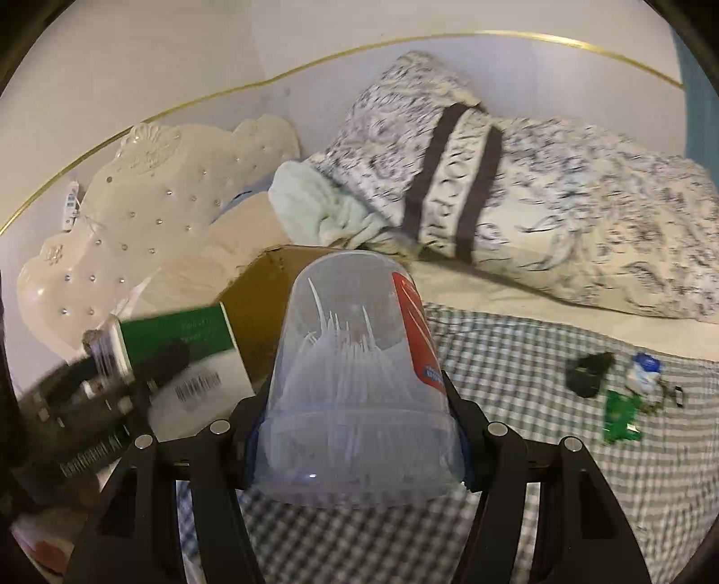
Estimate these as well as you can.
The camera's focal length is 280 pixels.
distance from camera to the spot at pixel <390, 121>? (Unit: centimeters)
55.9 centimeters

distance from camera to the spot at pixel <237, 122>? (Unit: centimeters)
109.5 centimeters

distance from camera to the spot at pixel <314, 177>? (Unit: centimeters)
58.0 centimeters

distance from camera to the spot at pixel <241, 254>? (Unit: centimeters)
52.0 centimeters

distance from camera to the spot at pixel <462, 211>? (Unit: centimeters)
39.9 centimeters

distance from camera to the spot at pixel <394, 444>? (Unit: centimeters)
6.4 centimeters

